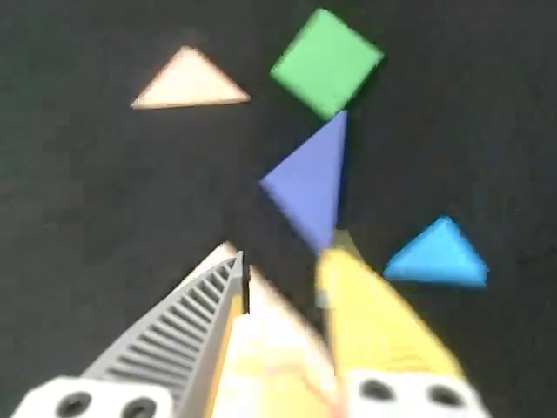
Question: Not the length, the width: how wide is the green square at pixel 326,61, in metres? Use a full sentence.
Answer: The breadth of the green square at pixel 326,61 is about 0.036 metres.

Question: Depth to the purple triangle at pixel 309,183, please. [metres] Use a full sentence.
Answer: Seen from the camera, the purple triangle at pixel 309,183 lies at a depth of 0.179 metres.

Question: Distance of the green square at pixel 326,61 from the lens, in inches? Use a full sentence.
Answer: From the viewpoint of this photo, the green square at pixel 326,61 is 6.7 inches away.

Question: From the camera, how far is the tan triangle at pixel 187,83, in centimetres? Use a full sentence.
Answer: In this image, the depth of the tan triangle at pixel 187,83 is roughly 18.0 centimetres.

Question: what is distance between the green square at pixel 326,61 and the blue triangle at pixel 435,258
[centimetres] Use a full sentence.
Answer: From the green square at pixel 326,61 to the blue triangle at pixel 435,258 it is 10.0 centimetres.

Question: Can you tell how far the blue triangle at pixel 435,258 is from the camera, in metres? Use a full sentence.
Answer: From where the picture was taken, the blue triangle at pixel 435,258 is about 0.180 metres away.

